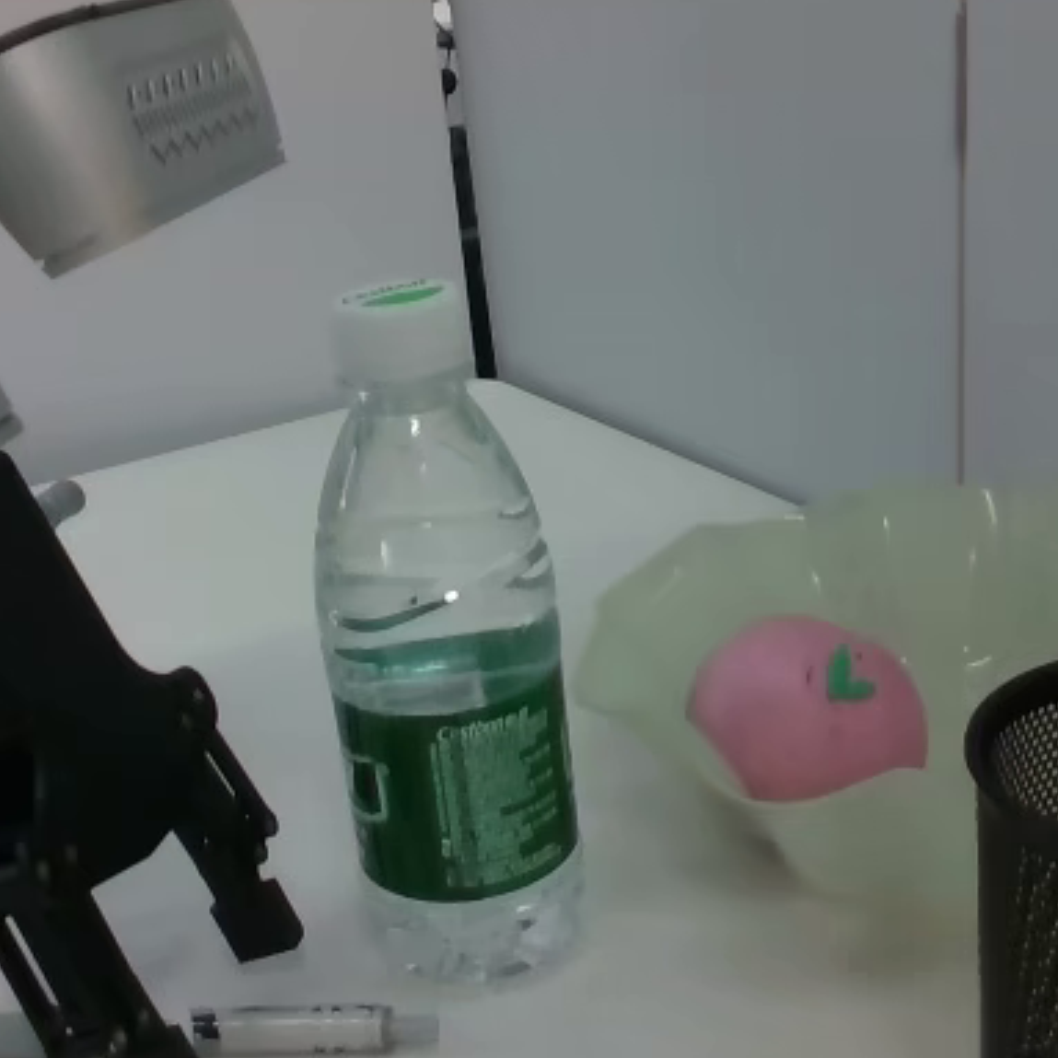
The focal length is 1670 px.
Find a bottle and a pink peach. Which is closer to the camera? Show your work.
Bottle: at (443, 744), depth ≈ 40.4 cm
Pink peach: at (808, 705), depth ≈ 45.4 cm
Compare the depths: 40.4 < 45.4
Answer: bottle
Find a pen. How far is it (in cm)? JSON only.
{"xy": [294, 1031], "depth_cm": 41.8}
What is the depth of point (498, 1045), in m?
0.417
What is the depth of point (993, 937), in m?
0.326
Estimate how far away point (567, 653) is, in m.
0.623
